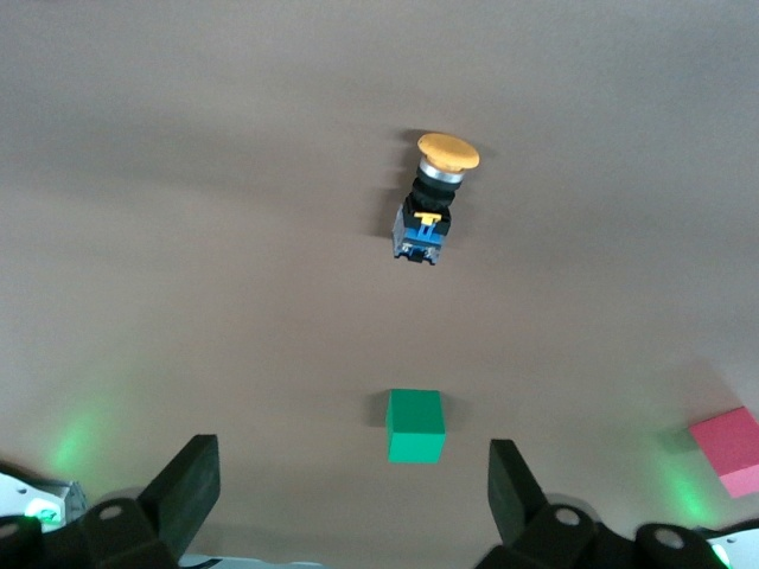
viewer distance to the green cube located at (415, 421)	42 cm
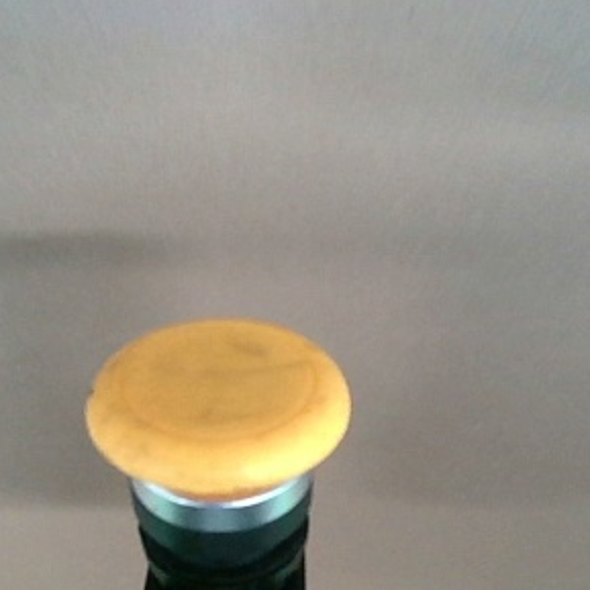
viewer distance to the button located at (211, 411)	11 cm
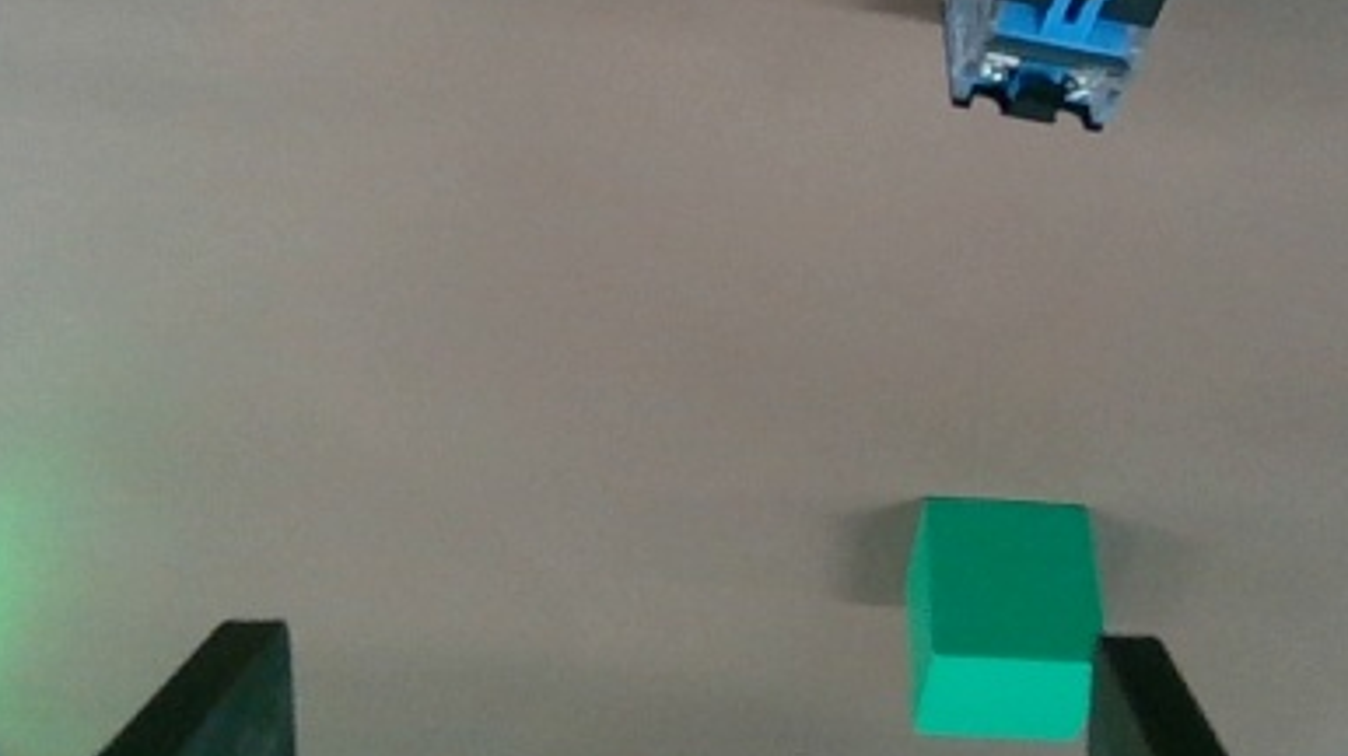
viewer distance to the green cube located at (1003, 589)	38 cm
